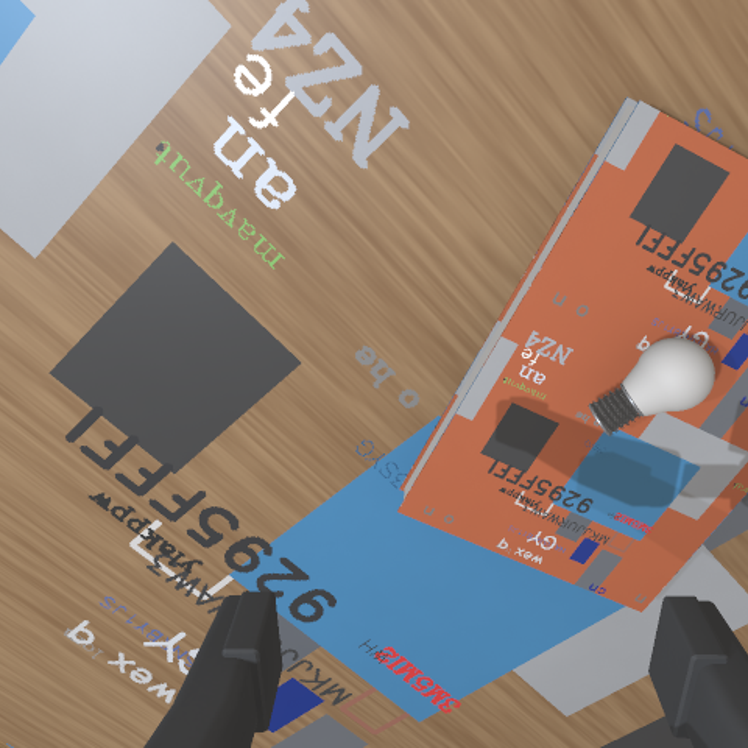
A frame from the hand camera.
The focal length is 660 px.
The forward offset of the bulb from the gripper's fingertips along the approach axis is 10.1 centimeters.
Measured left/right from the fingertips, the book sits 5.1 centimeters to the right.
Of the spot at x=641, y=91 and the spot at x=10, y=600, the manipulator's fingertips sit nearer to the spot at x=641, y=91.
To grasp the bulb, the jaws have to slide right.
